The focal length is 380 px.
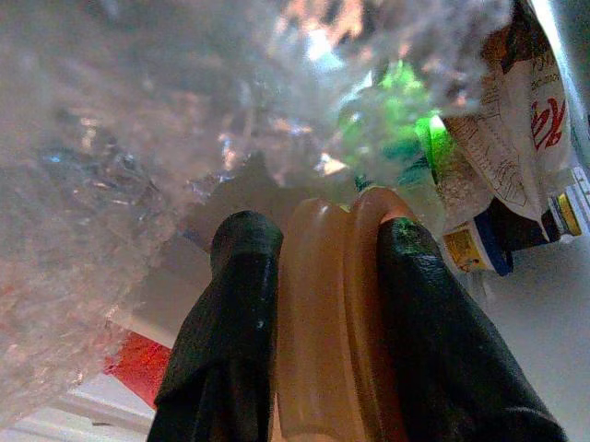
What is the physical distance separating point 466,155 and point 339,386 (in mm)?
230

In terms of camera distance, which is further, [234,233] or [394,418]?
[234,233]

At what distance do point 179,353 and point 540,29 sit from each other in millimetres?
254

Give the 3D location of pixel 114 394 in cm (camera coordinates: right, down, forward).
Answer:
(-14.1, 13.4, 28.3)

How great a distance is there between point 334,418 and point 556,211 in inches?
14.64

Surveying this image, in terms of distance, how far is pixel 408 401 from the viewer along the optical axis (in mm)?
60

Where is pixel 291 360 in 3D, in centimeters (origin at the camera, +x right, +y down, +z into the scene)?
(-0.1, 2.7, 7.1)

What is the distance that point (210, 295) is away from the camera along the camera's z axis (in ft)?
0.221

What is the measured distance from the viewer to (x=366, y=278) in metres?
0.076

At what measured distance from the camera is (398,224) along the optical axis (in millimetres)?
84

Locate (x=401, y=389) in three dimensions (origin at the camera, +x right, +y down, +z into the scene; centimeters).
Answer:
(1.7, 2.9, 6.3)

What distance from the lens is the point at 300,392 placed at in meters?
0.067

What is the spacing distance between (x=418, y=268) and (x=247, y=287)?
0.103 ft

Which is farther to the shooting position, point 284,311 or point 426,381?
point 284,311

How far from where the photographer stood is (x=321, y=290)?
0.076 m

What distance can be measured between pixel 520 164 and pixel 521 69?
0.062 meters

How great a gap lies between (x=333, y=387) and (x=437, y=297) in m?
0.024

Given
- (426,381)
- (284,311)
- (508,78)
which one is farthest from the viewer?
(508,78)

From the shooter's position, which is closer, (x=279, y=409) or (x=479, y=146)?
(x=279, y=409)

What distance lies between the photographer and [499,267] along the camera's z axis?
0.375 metres

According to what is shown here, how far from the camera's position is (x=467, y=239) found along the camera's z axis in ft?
1.211

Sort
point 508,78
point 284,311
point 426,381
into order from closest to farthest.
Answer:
point 426,381, point 284,311, point 508,78

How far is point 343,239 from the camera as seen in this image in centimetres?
8.5
